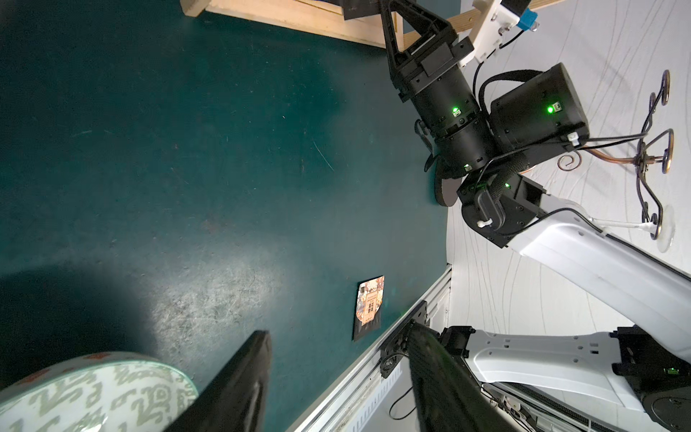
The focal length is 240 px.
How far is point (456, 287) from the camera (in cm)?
76.1
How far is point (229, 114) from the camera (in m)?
0.21
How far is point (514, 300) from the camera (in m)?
0.67
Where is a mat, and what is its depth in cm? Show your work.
Position in the image: (368, 306)
Edge pixels: (365, 334), (371, 279)
Size in the image = sqrt((371 - 365)**2 + (334 - 279)**2) = 55 px
Physical size ~ 9.0 cm
Depth = focal length * physical size / size in the image = 240 * 9.0 / 55 = 39.3 cm
